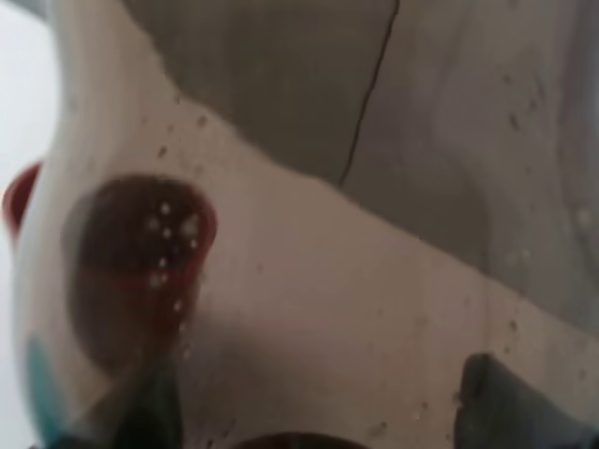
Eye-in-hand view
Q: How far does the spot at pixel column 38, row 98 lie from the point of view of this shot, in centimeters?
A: I'd estimate 42.2 centimeters.
